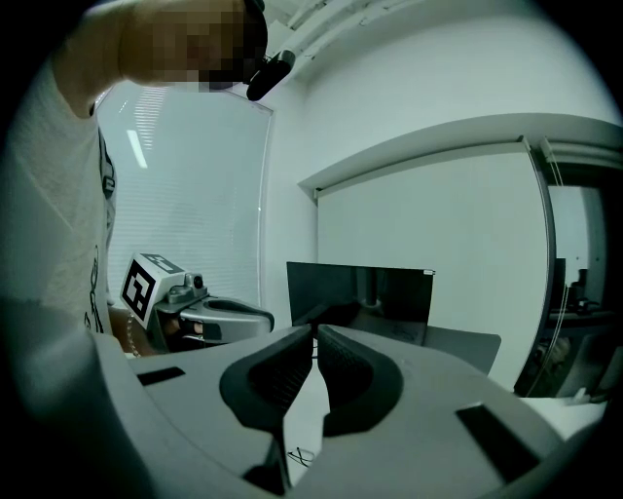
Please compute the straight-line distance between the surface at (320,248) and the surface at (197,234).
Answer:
0.804m
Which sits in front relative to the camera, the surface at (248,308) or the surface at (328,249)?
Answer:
the surface at (248,308)
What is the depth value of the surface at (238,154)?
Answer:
0.825m
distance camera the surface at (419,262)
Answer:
0.610m
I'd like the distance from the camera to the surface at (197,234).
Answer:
0.693m
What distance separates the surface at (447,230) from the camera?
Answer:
0.519m
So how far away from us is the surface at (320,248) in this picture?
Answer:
1.082m
